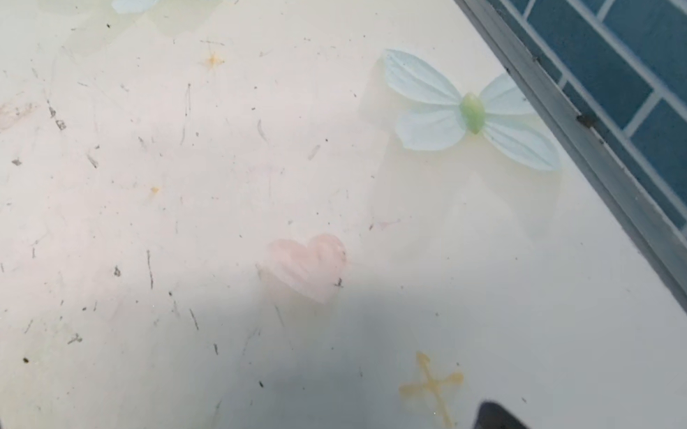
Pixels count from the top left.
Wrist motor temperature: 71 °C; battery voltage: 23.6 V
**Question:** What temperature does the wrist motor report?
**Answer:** 71 °C

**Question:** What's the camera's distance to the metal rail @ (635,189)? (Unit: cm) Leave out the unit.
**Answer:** 34.5

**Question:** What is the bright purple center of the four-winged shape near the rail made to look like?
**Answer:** The center of that shape is green rather than purple, and it looks like a small oval body.

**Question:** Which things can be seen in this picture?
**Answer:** There is a pale surface with a winged shape, a heart, star-like or cross-like marks and dark specks, plus a grey strip, blue tiles and a dark object at the bottom edge.

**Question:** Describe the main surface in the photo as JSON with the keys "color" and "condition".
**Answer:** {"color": "off-white", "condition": "marked with dark specks and scuffs"}

